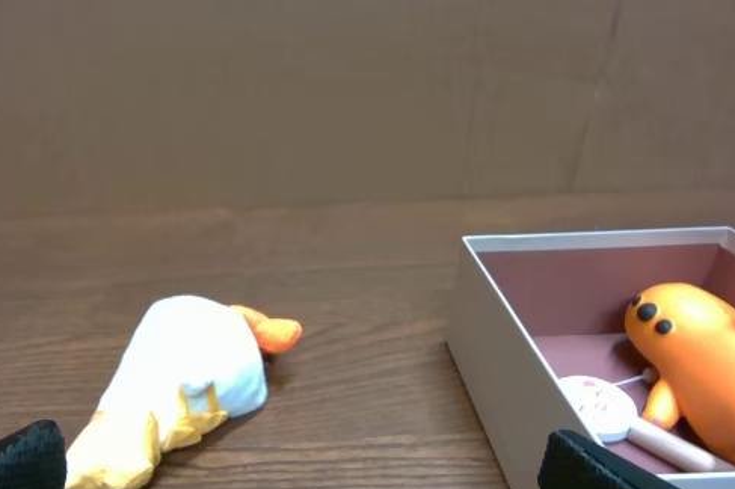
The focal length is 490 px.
Tell me the distance from the camera to the orange dinosaur toy at 713,347. Give it in centimeters. Just the number. Answer: 28.4
Where does the orange dinosaur toy at 713,347 sit laterally compared with the fingertips? Give it in centimeters. Just the number. Positive means right. Answer: +23.9
